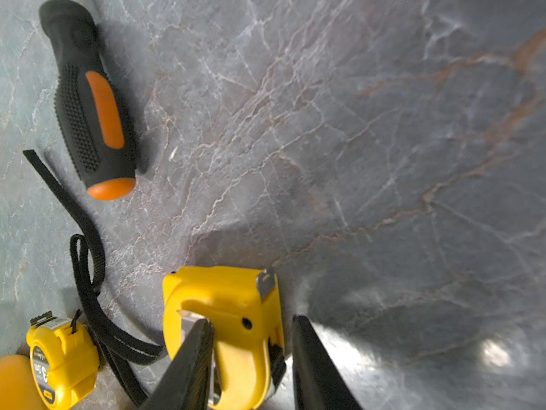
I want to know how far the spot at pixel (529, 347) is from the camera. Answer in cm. 7.7 cm.
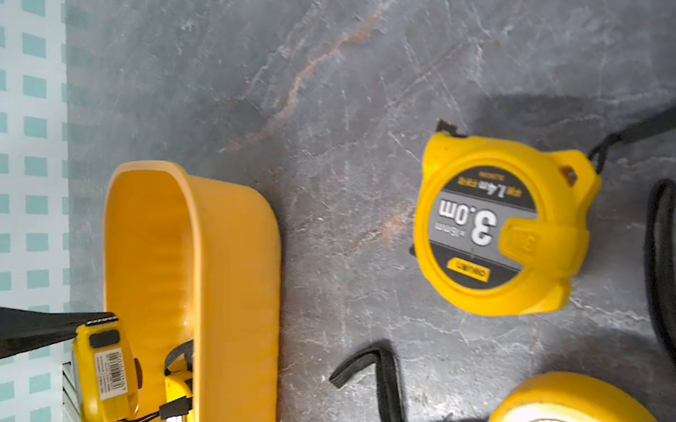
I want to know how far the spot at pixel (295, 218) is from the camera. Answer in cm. 25.7 cm.
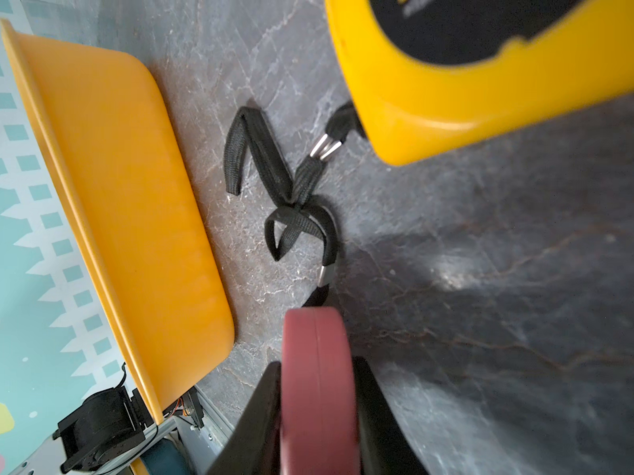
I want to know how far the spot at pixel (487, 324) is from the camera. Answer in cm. 7.5 cm.
